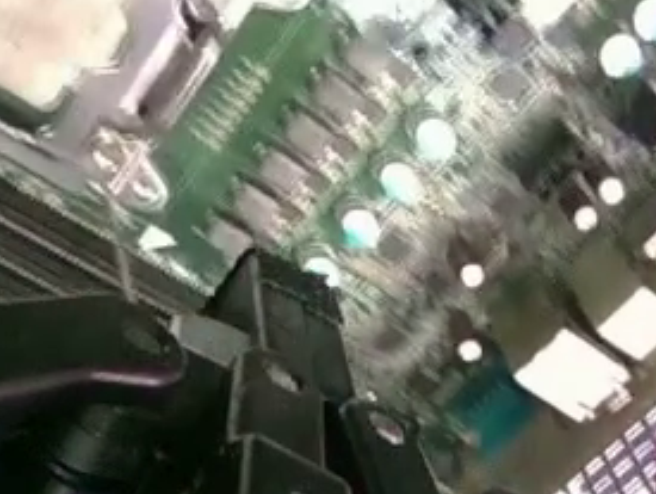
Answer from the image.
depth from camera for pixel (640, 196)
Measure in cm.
23.5 cm
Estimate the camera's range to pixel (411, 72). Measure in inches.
8.6 in
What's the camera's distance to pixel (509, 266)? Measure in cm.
24.5 cm
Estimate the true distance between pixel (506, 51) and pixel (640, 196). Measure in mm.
59 mm
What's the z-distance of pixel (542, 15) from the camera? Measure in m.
0.197 m
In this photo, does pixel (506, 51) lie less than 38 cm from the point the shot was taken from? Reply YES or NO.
YES
